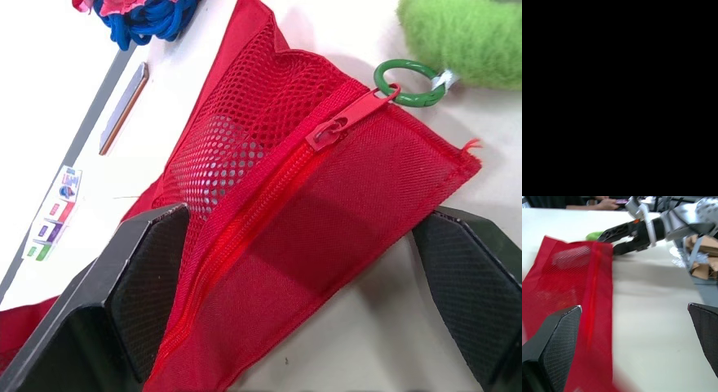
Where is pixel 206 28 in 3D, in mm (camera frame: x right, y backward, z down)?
(-58, -330, -174)

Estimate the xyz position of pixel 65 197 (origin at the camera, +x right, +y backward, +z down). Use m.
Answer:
(-0.347, -0.557, 0.003)

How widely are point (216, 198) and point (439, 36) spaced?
0.097 metres

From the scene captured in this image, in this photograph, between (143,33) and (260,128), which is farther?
(143,33)

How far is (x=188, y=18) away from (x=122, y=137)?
192 mm

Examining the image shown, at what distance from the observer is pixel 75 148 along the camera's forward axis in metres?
0.791

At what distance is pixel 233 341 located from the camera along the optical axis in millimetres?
120

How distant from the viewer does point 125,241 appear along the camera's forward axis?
69 mm

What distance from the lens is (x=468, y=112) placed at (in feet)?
0.311

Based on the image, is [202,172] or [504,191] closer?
[504,191]

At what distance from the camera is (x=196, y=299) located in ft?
0.396

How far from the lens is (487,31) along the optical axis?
8.9 cm

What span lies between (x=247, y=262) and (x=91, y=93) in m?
0.786

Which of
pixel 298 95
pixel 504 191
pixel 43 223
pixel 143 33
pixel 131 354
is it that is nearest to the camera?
pixel 131 354

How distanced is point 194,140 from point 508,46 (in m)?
0.128

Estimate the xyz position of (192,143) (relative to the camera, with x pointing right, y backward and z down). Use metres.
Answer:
(-0.035, -0.163, -0.027)

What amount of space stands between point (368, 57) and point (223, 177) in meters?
0.080

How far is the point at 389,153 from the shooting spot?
92 millimetres

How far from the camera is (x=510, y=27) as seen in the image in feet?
0.280

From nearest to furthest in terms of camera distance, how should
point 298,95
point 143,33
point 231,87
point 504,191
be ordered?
point 504,191
point 298,95
point 231,87
point 143,33

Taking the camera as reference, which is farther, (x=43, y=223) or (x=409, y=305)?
(x=43, y=223)

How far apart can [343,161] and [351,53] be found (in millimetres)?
76

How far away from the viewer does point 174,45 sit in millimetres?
406
